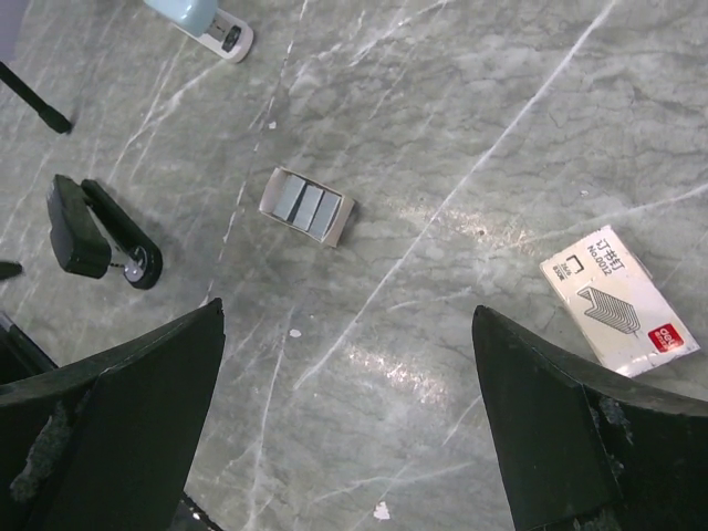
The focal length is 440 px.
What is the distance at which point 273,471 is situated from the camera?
25.6 centimetres

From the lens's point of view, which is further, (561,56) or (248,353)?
(248,353)

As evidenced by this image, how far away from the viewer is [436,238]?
225 mm

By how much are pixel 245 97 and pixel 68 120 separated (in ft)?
0.88

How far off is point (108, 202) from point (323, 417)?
0.28m

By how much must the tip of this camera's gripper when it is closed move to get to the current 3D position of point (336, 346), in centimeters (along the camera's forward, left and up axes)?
(9.7, 0.9, -2.9)

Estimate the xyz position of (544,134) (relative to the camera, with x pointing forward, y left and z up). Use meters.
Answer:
(0.204, -0.086, 0.061)

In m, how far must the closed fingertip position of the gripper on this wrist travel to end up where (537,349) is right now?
0.07

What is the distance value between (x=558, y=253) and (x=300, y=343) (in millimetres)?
152

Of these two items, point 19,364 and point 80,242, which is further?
point 19,364

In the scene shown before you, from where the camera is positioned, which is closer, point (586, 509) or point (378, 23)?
point (586, 509)

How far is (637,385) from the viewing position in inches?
3.30

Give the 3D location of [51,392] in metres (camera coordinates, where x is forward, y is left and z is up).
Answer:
(0.075, 0.054, -0.022)

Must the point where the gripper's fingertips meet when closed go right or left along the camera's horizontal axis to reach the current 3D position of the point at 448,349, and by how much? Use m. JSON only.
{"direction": "right", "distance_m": 0.048}

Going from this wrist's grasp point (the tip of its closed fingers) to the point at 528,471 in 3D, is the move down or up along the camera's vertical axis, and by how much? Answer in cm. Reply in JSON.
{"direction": "down", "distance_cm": 3.0}

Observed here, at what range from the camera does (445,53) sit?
238mm

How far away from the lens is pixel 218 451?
0.28 meters

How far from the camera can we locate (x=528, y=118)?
0.21 metres

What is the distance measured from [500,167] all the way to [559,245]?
0.05m

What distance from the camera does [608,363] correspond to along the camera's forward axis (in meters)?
0.16

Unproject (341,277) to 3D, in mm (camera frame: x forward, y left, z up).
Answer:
(251, 12, -8)

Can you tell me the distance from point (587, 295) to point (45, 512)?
6.87 inches

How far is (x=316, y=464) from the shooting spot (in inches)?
9.52

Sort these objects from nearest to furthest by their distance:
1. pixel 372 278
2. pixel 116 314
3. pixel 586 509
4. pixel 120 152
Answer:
1. pixel 586 509
2. pixel 372 278
3. pixel 116 314
4. pixel 120 152

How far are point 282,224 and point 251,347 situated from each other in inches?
3.22

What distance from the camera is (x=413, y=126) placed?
0.24m

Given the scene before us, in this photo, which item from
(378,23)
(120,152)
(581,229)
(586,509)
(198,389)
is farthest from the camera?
(120,152)
